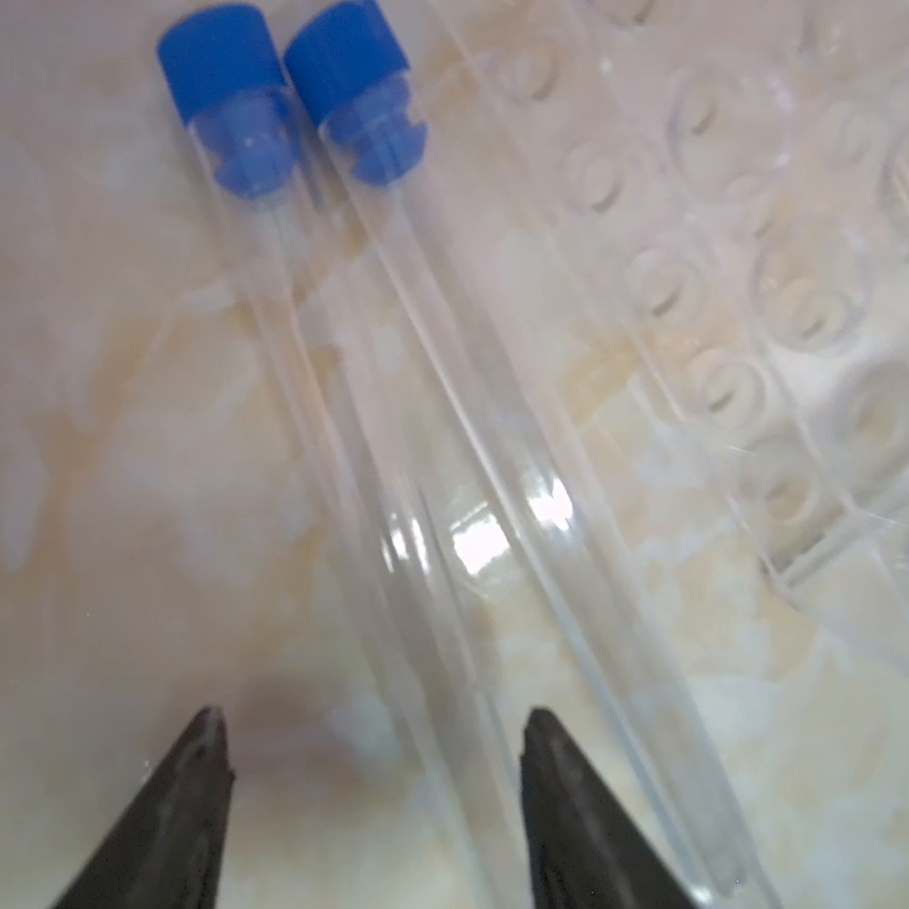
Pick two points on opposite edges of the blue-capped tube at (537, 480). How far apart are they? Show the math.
Real size: about 1.6 cm
Opposite edges: (498, 499), (586, 457)
Size in pixels = sqrt((586 - 498)^2 + (499 - 457)^2) = 98 px
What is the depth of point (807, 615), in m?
0.112
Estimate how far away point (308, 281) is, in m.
0.096
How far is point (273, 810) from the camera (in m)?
0.105
